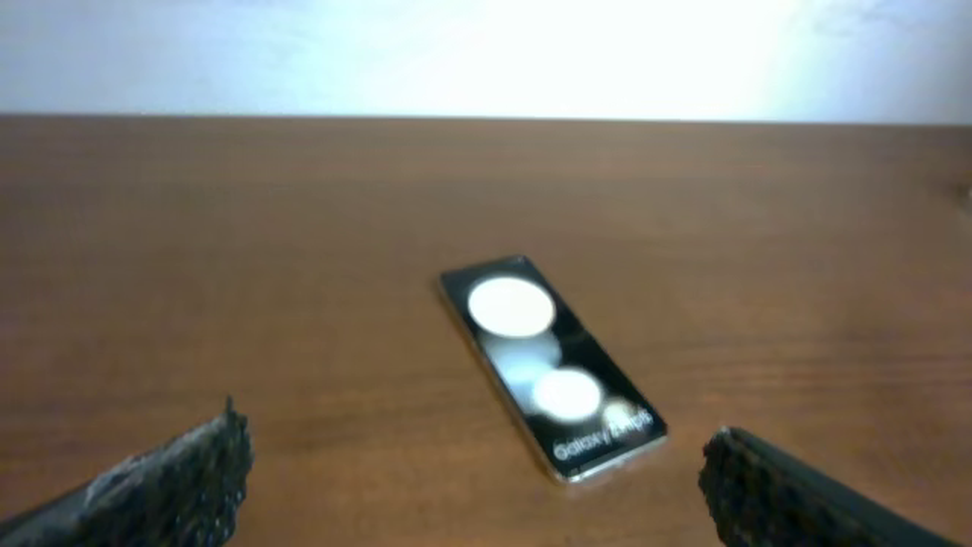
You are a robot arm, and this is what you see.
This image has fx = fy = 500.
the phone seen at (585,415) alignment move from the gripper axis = right 5.4 centimeters, then down 11.5 centimeters
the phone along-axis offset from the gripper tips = 13.7 centimeters
